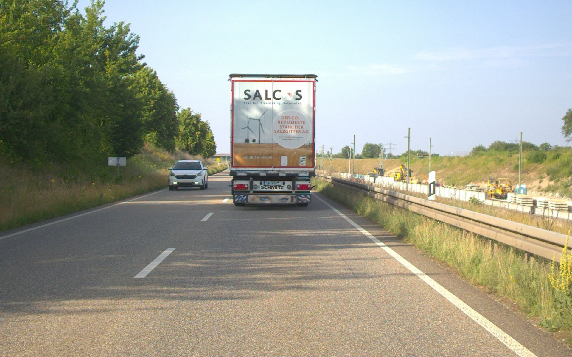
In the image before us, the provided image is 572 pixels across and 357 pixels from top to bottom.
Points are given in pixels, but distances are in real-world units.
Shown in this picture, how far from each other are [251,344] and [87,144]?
43038 millimetres

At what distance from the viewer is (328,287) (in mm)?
12360

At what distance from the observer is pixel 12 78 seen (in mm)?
40532

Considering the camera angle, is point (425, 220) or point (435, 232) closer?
point (435, 232)

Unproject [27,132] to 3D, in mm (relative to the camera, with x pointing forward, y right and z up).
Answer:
(41480, -10442, 1715)

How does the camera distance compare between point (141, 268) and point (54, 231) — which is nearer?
point (141, 268)

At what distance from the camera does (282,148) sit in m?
29.5

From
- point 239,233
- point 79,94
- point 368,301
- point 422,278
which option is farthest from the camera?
point 79,94

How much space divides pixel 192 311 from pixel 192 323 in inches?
29.6

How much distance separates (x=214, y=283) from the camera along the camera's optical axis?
12.7 metres

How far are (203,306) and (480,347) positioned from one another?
326 cm

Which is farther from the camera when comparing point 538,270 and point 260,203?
point 260,203

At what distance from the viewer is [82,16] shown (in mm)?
58510

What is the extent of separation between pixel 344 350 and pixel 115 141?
55622 mm

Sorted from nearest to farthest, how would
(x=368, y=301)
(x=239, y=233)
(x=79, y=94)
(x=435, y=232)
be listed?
(x=368, y=301)
(x=435, y=232)
(x=239, y=233)
(x=79, y=94)

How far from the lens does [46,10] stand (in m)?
51.8

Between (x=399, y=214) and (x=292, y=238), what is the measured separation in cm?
376

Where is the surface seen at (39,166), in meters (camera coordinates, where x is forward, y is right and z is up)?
(41.37, -9.90, 0.35)

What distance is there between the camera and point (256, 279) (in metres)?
13.3

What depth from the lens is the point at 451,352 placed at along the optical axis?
8266mm

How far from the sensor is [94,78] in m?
54.9

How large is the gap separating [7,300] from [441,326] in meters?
4.84

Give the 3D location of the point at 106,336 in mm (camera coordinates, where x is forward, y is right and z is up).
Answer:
(8867, -1543, -1392)
